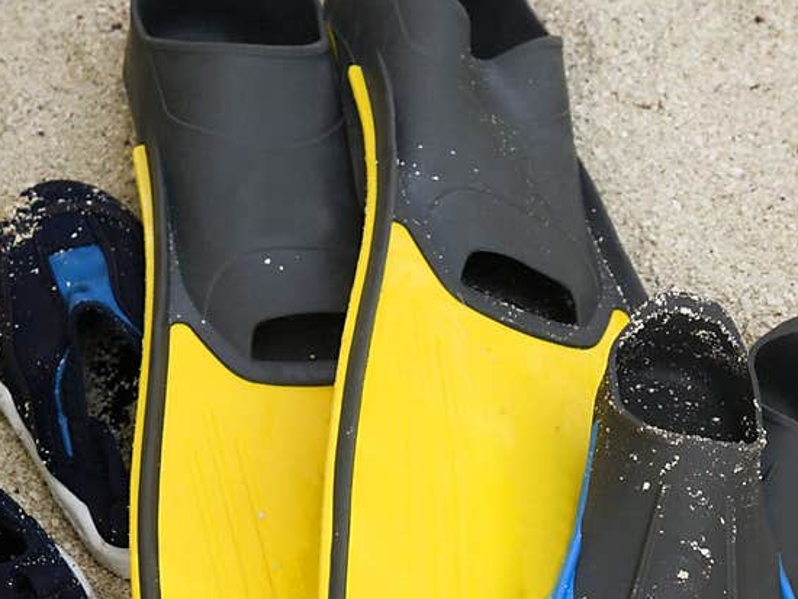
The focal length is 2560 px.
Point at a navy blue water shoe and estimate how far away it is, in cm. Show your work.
Location: (66, 348)
Edges: (45, 183), (102, 562)
Size in pixels = sqrt((102 - 45)**2 + (562 - 183)**2) = 383 px
Real size ~ 22.1 cm
Distance = focal length * real size / size in pixels = 2560 * 22.1 / 383 = 147.7 cm
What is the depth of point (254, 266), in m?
1.425
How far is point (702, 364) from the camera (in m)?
1.343
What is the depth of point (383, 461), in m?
1.346
